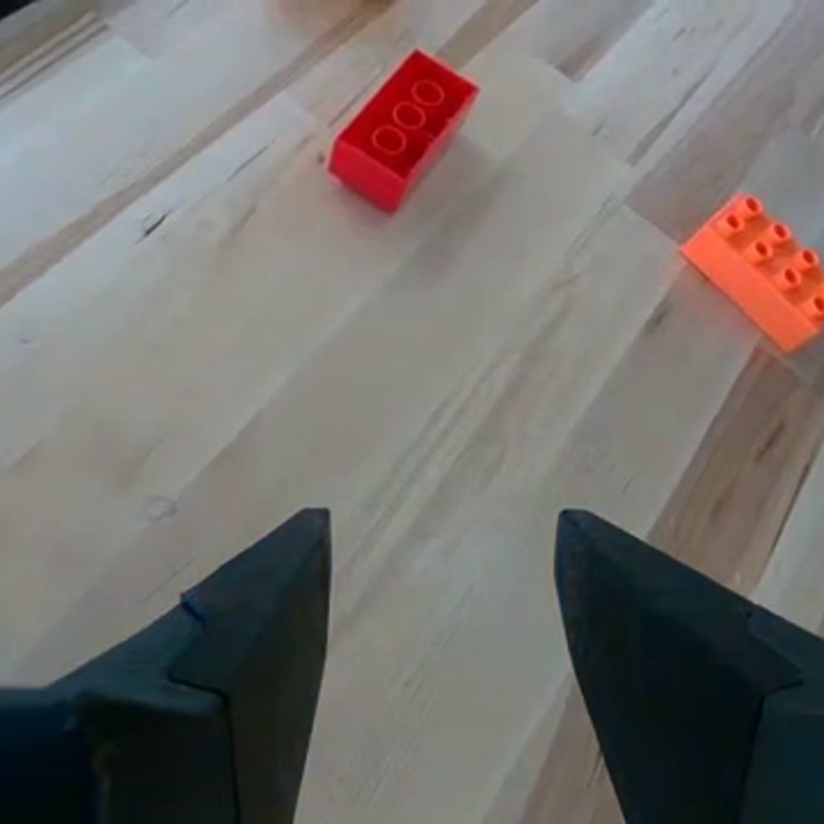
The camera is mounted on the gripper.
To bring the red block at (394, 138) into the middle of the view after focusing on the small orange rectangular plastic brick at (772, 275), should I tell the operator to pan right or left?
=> left
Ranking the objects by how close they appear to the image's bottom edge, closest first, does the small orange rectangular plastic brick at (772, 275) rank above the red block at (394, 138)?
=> yes
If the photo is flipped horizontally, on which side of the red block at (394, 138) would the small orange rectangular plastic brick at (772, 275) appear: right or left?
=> left
